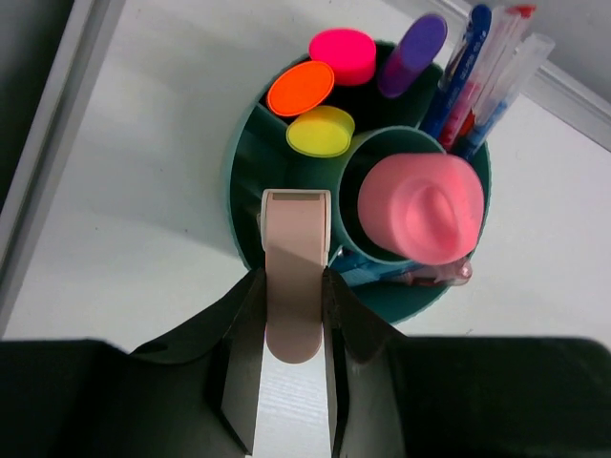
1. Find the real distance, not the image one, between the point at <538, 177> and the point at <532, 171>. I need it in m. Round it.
about 0.01m
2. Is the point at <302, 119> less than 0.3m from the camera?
yes
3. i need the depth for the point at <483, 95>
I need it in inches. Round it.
about 7in
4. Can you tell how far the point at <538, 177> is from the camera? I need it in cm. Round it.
about 35cm
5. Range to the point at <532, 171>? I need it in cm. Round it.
about 34cm
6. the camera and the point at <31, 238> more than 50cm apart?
no
